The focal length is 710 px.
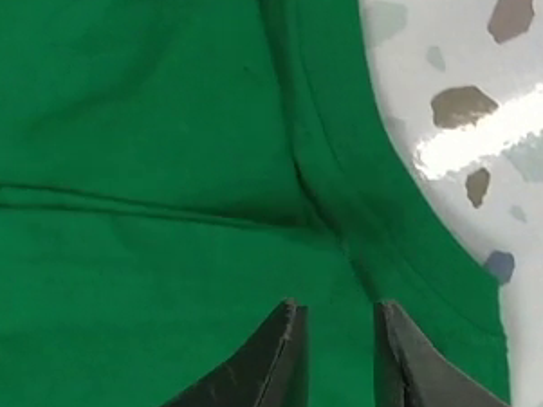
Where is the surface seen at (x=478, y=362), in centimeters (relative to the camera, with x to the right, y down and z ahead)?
(7.3, 5.6, 24.3)

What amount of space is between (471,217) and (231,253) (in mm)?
81

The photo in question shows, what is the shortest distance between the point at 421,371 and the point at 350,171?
0.137 m

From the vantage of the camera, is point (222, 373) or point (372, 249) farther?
point (372, 249)

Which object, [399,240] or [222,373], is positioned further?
[399,240]

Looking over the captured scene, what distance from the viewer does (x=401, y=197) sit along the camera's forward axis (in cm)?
23.2

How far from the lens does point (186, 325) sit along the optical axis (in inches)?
9.85

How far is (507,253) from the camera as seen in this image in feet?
0.778

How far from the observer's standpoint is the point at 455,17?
8.49 inches

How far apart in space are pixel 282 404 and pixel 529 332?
0.181 metres

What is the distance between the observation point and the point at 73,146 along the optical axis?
0.237 m

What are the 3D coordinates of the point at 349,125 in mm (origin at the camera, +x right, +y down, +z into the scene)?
(25, -25, 227)

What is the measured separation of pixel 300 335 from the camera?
12.2 centimetres

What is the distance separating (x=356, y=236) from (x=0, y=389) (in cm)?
13.9

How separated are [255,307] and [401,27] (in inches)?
4.14

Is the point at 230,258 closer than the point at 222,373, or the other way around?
the point at 222,373

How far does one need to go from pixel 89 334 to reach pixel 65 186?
0.174ft

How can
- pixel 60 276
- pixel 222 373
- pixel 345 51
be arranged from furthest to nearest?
pixel 60 276
pixel 345 51
pixel 222 373

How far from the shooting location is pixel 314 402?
0.821ft

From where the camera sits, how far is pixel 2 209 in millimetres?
246

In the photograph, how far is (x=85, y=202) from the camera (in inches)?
9.40

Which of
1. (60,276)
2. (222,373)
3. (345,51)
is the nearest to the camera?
(222,373)

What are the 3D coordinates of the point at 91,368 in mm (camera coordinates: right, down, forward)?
(-64, 59, 260)
